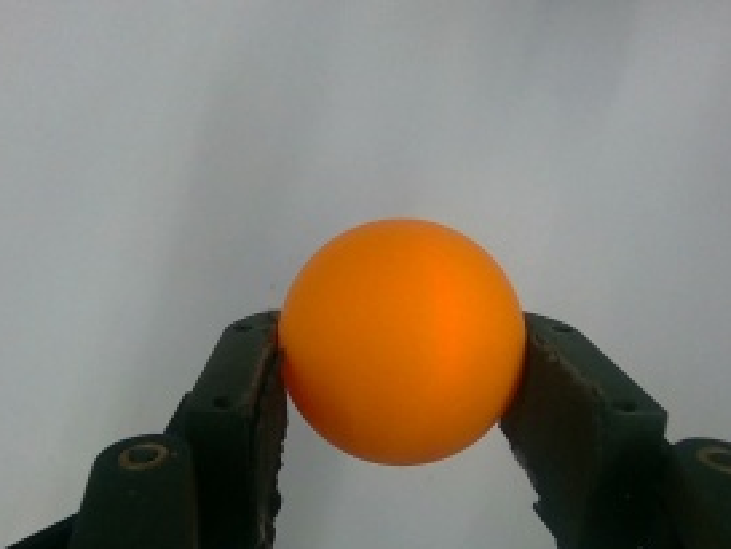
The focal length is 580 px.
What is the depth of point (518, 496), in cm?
23.7
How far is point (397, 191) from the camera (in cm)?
25.7
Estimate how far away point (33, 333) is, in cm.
27.7
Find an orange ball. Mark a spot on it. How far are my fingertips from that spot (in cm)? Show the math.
Where the fingertips would meet: at (394, 360), depth ≈ 11.4 cm
Orange ball: at (402, 328), depth ≈ 7.4 cm
Forward = object depth − fingertip depth = 7.4 − 11.4 = -4.0 cm
Right of the fingertips ≈ -0.2 cm
Down from the fingertips ≈ -0.7 cm
Straight-line distance = √(forward² + right² + down²) = √((-4.0)² + (-0.2)² + (-0.7)²) = 4.1 cm
